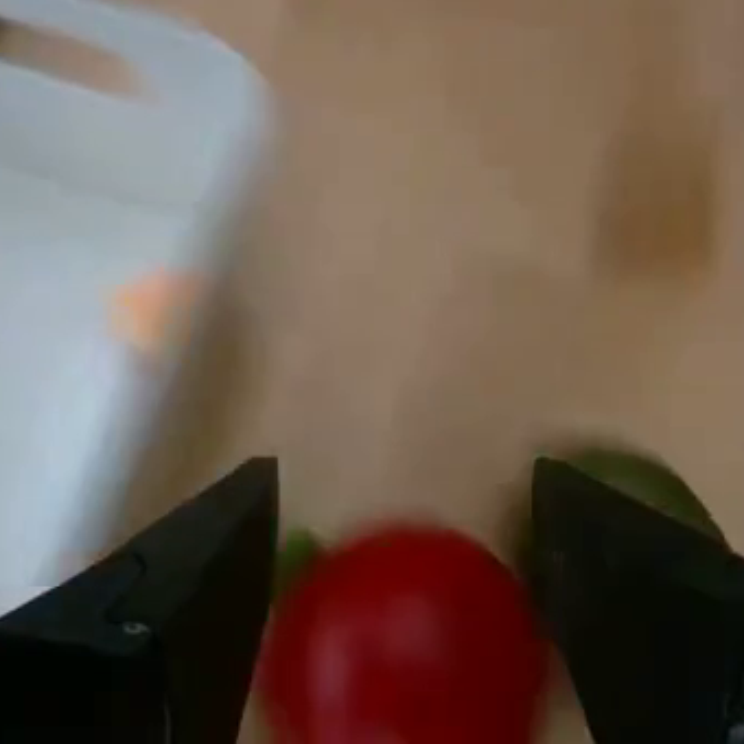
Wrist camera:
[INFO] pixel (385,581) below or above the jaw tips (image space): below
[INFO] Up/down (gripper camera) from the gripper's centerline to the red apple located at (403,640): down
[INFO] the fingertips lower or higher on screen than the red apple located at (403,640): higher
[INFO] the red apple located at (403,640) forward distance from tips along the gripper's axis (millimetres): 23
